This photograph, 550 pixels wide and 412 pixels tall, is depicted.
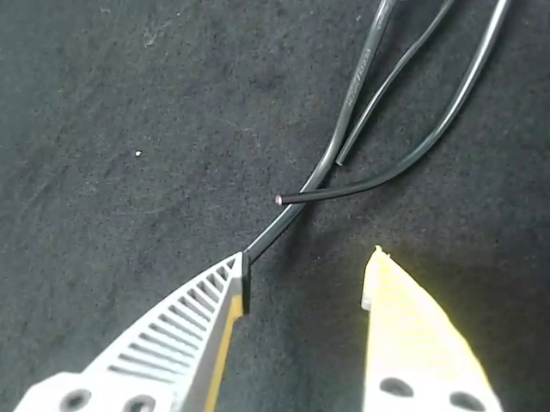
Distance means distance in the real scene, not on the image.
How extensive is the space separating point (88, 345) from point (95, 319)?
1.1 centimetres

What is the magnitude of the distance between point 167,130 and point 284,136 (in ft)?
0.164

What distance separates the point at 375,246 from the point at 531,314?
0.050 metres

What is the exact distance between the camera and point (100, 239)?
16.4 centimetres

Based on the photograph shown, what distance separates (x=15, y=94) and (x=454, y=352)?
0.680 feet

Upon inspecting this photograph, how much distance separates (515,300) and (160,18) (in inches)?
6.80

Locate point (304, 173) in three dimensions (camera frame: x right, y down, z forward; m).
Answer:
(0.014, -0.010, 0.145)

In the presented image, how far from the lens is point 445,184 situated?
13.2cm

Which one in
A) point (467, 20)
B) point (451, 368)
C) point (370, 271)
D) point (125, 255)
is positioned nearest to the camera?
point (451, 368)

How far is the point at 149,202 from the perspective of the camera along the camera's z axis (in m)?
0.161

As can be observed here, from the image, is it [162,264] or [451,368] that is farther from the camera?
[162,264]

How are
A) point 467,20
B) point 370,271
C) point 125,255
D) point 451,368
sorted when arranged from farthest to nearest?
point 125,255
point 467,20
point 370,271
point 451,368

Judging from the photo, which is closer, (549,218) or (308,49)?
(549,218)

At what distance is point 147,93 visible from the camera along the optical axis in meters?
0.168

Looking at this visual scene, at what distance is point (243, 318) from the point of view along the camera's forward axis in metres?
0.144

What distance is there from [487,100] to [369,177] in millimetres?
46

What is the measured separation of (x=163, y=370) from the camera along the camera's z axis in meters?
0.080

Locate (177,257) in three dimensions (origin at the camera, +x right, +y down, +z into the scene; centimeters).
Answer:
(-3.5, 2.2, 15.4)

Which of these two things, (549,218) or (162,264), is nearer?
(549,218)

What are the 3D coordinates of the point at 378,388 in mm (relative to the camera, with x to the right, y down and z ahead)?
(21, 35, 74)

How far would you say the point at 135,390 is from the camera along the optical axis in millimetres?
72

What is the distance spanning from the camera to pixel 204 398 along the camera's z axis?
84mm

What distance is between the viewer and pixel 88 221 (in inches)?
6.58
